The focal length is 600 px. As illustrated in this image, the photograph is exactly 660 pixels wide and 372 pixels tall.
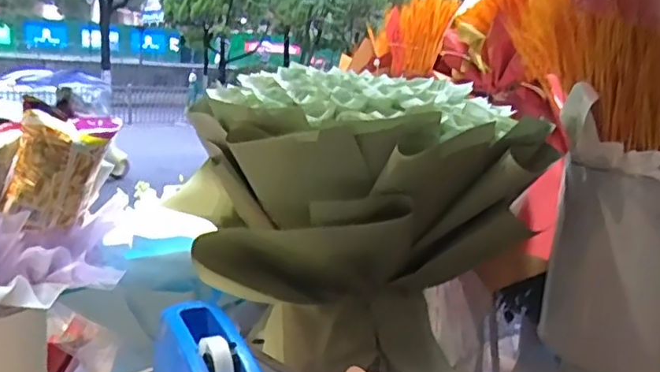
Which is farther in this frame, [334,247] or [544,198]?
[544,198]

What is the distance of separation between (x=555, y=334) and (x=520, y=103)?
847 mm

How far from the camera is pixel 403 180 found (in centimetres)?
62.7

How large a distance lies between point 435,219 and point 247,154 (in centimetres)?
22.4

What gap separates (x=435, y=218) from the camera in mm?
692

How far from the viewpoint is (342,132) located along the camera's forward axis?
0.622 metres

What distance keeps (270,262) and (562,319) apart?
1.245 feet

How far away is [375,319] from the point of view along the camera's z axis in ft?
2.610

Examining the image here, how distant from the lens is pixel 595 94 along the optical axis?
72.8 cm

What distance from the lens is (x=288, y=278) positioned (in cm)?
76.6

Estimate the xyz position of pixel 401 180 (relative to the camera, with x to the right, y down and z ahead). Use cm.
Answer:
(7.3, -0.5, 62.6)

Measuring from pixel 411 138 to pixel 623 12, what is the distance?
0.918 feet

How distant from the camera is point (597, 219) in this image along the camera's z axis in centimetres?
75.1

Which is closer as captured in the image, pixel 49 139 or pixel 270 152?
pixel 270 152

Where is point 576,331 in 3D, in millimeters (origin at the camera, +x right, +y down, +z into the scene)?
(310, 183, 770)

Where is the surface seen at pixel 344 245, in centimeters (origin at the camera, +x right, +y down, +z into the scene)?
(1.5, 6.4, 64.4)

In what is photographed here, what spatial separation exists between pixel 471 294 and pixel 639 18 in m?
0.925

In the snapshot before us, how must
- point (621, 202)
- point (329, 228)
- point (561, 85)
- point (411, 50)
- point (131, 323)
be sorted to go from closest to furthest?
point (329, 228)
point (621, 202)
point (561, 85)
point (131, 323)
point (411, 50)

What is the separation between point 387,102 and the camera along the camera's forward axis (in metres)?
0.703

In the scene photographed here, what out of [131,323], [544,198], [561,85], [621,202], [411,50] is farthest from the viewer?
[411,50]

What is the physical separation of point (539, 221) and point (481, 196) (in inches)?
30.83

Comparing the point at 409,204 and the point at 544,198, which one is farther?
the point at 544,198

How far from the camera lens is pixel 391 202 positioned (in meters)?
0.636
